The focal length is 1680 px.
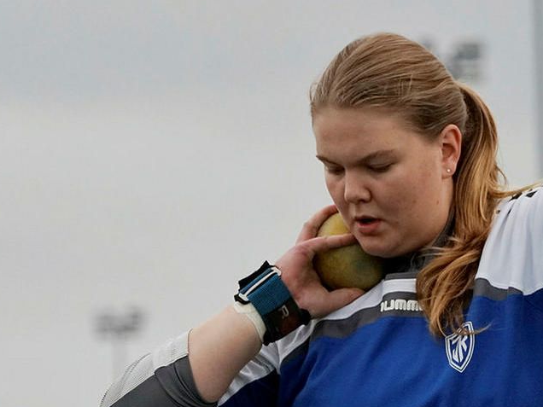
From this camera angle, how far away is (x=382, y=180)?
10.2 feet

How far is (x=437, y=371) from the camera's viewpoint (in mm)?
2998

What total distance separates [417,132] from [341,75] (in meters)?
0.18

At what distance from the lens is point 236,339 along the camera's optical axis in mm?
3175

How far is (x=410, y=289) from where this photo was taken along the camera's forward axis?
10.3 feet

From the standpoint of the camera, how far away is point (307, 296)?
3210mm

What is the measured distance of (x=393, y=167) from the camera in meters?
3.10

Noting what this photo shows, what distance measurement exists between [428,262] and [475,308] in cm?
17

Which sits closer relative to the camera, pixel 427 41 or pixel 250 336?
pixel 250 336

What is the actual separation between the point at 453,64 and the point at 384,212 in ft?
60.3

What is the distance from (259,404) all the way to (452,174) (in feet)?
1.95

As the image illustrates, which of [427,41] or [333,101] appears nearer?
[333,101]

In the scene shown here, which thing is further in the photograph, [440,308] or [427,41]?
[427,41]

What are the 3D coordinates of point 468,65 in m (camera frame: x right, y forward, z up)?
(2.55, 21.66, 1.80)

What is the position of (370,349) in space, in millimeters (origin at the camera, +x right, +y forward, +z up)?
(183, 3108, -272)

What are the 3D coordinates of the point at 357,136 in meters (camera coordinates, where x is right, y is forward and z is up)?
(0.16, 3.08, 0.12)

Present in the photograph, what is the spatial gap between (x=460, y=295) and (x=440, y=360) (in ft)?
0.45

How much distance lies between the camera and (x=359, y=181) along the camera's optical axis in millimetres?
3108

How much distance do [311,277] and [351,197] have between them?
0.21 metres

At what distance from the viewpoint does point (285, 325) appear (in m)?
3.21

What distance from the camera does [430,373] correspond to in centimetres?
300
